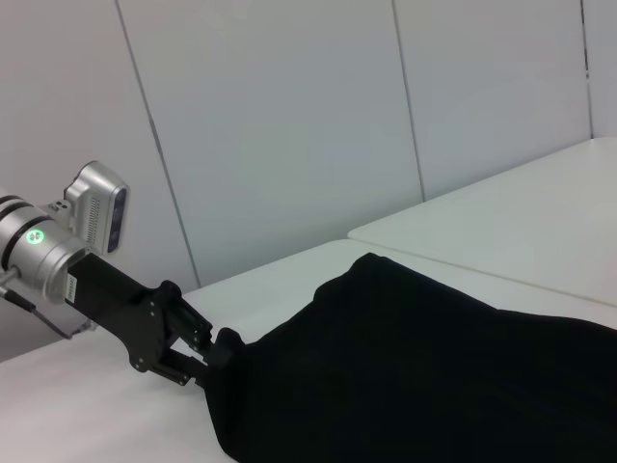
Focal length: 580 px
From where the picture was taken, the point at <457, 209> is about 85.3 cm away.
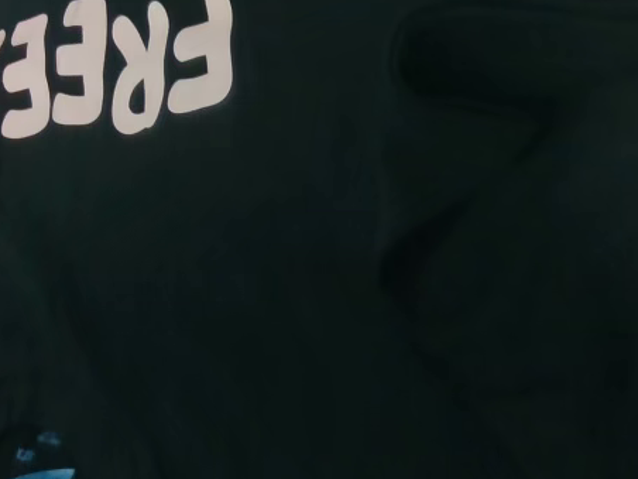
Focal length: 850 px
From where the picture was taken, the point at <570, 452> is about 20.4 cm away.
